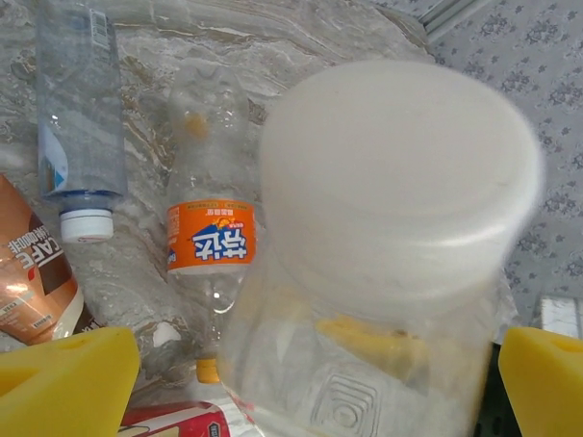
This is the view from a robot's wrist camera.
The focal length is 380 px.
### Which half of the photo would you search to find the brown coffee bottle located at (29, 283), left or right?
left

### Which direction, left or right, should a viewer glance to move from the orange-labelled bottle located at (213, 245) over to the brown coffee bottle located at (29, 283) in this picture?
left

